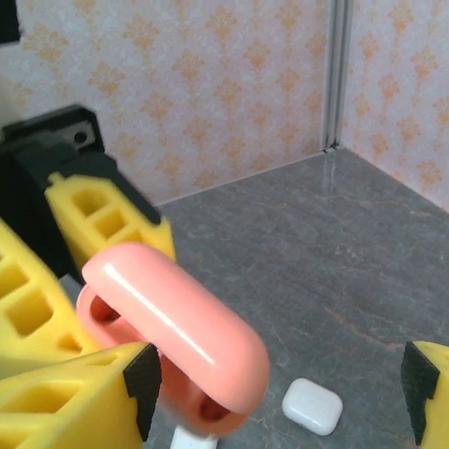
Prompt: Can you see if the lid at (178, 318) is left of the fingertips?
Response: yes

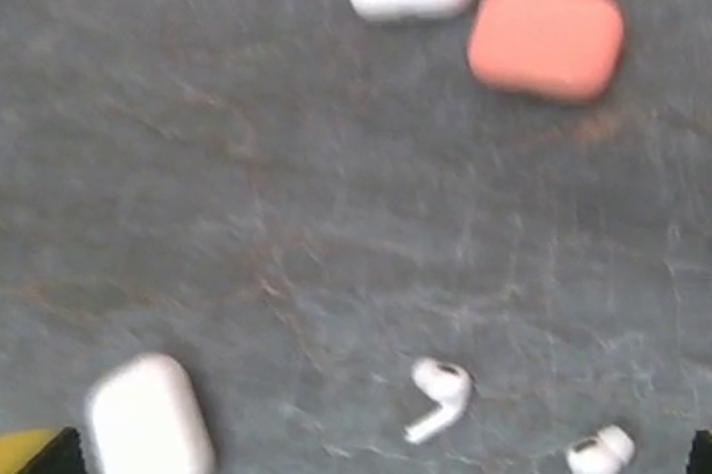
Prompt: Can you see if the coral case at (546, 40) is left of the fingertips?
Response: no

